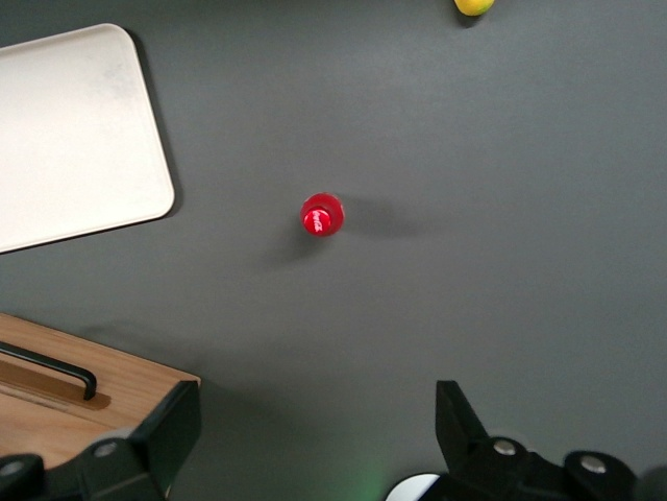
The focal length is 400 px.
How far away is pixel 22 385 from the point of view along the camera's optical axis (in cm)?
48.1

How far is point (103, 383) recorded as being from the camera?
54.3 centimetres

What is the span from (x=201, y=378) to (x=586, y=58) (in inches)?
29.21

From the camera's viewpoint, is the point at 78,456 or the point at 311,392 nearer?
the point at 78,456

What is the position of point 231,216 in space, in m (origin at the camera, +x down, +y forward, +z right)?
(-0.051, 0.596, -0.158)

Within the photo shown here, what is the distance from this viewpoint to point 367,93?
1.859 ft

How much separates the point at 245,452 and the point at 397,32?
0.686 m

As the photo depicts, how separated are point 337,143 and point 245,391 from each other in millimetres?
413

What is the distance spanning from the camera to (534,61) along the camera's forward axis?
559 millimetres

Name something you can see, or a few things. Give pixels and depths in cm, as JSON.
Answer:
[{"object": "small red bottle", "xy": [322, 215], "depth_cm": 41.4}]

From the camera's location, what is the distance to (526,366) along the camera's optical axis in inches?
24.88

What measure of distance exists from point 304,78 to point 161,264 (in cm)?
34.8

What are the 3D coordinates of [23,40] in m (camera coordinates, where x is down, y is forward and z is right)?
(-0.295, 0.557, -0.440)

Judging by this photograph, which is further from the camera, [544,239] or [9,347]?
[544,239]

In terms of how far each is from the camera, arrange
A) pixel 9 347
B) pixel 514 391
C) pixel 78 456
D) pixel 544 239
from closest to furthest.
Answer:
pixel 78 456
pixel 9 347
pixel 544 239
pixel 514 391

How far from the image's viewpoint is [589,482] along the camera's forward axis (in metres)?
0.083

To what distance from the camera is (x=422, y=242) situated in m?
0.601

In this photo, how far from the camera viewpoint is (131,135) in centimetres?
57.7
